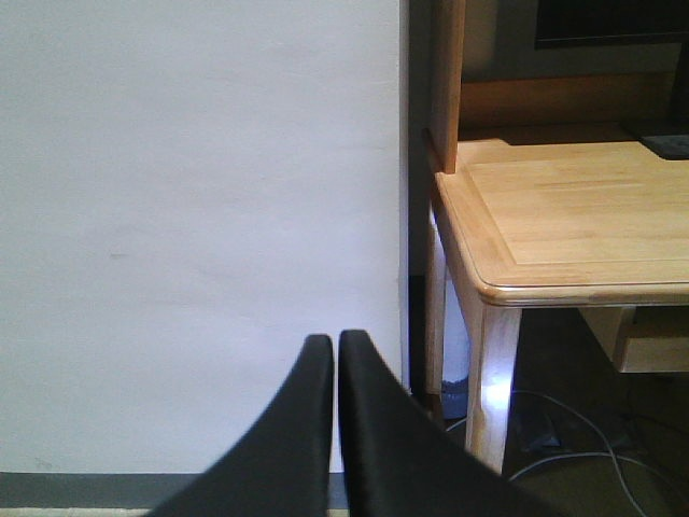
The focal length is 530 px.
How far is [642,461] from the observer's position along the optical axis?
1.170m

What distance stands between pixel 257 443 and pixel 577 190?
27.10 inches

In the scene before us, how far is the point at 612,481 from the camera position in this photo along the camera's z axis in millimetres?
1134

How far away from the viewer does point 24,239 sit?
81.9 cm

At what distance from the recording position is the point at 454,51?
68.2 cm

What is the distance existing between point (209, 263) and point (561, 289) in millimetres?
522

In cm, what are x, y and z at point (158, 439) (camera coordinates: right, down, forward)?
(-32.1, 38.0, 100.2)

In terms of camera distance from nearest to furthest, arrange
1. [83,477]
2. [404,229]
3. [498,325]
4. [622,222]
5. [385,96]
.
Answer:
[498,325]
[622,222]
[385,96]
[404,229]
[83,477]

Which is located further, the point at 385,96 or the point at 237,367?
the point at 237,367

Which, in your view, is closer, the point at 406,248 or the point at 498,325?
the point at 498,325

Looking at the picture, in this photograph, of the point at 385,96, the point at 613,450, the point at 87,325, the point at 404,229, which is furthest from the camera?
the point at 613,450

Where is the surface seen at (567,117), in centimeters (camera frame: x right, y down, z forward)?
(40.7, -20.3, 92.6)

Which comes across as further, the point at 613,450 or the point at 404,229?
the point at 613,450

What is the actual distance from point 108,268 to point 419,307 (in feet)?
2.044

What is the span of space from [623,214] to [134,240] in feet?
2.180

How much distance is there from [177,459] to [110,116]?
65.5 cm

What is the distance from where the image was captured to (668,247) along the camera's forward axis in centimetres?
54.6

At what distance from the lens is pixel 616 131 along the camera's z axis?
87.0 cm

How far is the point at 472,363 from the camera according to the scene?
0.588m

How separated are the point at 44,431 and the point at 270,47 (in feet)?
2.675

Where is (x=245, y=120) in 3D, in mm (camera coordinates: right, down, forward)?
(-116, -157, 725)

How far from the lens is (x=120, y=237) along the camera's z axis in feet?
2.666

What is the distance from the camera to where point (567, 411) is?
51.29 inches
